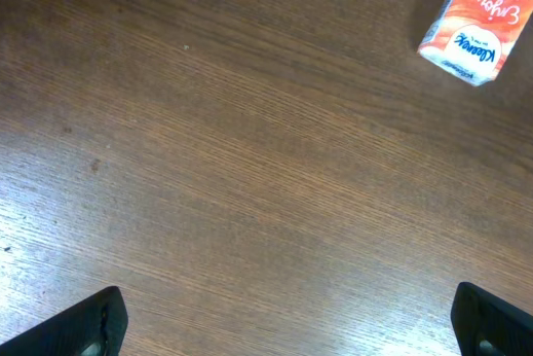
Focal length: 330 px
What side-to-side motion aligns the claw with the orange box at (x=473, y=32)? 0.125 m right.
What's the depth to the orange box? 0.227 m.
